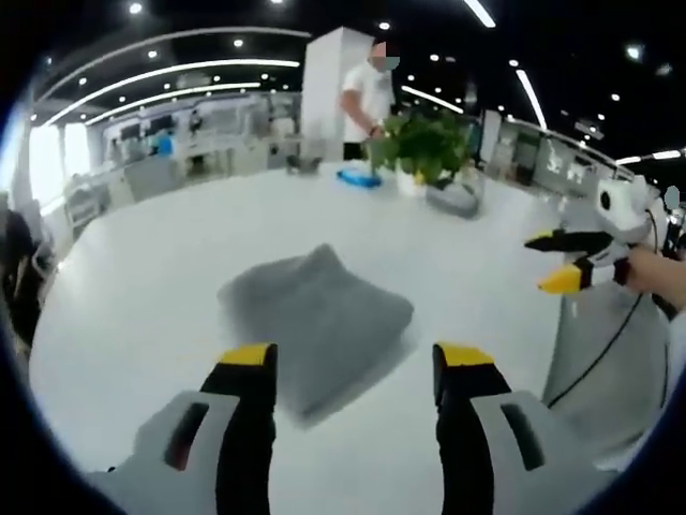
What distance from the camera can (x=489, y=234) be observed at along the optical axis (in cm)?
57.1

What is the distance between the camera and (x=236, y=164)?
2.34 m

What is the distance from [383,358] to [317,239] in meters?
0.29

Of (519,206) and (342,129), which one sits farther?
(342,129)

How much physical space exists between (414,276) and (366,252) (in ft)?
0.34

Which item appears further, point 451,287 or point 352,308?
point 451,287

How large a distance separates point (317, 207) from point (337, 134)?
9.146 feet

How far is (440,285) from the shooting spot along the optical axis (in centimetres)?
36.5

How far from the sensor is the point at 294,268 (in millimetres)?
297

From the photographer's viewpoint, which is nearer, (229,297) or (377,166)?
(229,297)

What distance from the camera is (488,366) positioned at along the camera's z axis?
0.08 m

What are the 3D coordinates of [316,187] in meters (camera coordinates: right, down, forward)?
(-0.123, -0.218, 0.782)

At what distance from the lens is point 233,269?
35.9 centimetres

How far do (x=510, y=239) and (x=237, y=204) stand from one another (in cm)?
82.0

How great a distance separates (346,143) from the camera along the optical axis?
1.65 m

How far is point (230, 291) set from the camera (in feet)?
0.82

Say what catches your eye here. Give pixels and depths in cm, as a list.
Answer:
- desk [161,279]: 30.7 cm
- folded towel [316,322]: 24.5 cm

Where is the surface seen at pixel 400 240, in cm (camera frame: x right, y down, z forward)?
(10.6, -1.8, 49.0)
